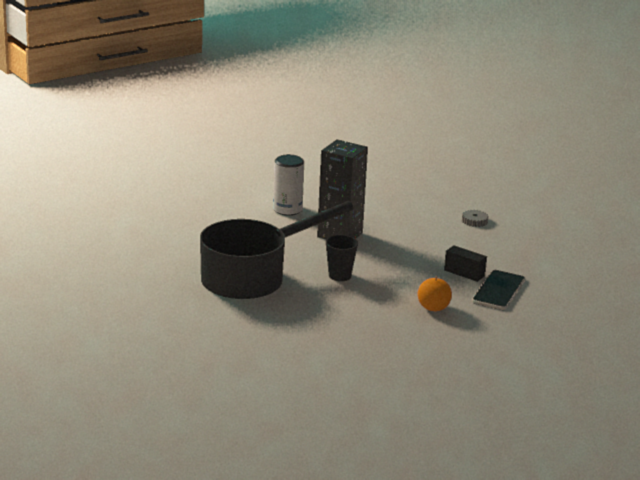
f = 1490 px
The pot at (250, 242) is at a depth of 10 ft.
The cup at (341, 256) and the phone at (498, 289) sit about 1 ft from each other.
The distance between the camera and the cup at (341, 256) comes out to 10 ft.
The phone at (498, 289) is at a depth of 10 ft.
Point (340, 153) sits 10 ft from the camera.
